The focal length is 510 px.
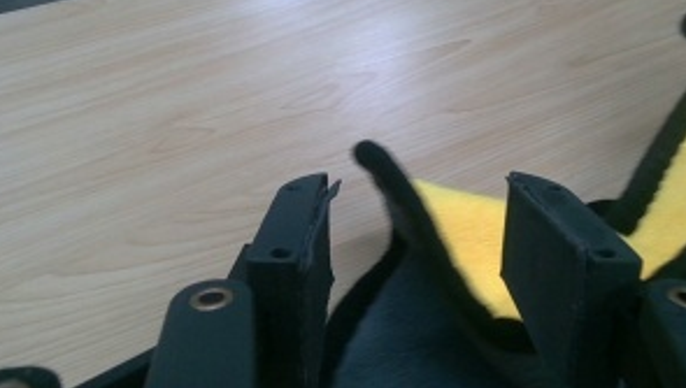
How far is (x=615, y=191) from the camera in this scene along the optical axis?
231 mm

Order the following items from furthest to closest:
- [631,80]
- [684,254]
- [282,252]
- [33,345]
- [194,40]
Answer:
[194,40] > [631,80] > [33,345] > [684,254] > [282,252]

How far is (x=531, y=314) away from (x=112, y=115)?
25.1cm

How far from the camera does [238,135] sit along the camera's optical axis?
26.1 centimetres

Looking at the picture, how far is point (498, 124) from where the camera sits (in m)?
0.26

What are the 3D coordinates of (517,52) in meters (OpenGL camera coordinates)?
(0.109, 0.089, -0.310)

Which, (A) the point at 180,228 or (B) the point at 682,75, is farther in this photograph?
(B) the point at 682,75

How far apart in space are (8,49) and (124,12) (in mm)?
73

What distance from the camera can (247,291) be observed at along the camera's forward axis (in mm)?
71

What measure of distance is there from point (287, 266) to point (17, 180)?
224mm

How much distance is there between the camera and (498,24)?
33.2 centimetres

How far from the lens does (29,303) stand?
0.20 meters

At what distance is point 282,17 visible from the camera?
340mm

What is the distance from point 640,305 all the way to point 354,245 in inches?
5.97

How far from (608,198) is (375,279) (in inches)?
4.62

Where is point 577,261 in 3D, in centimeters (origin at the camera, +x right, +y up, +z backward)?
(3.5, -1.0, -7.3)

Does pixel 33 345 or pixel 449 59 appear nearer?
pixel 33 345

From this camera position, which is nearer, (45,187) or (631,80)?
(45,187)

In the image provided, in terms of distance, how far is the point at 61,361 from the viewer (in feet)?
0.60

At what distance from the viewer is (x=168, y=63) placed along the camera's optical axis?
1.002 ft

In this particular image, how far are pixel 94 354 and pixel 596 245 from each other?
176mm

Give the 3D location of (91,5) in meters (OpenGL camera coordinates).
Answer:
(-0.173, 0.130, -0.353)

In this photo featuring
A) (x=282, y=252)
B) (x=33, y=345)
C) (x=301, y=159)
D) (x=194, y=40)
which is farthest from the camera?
(x=194, y=40)
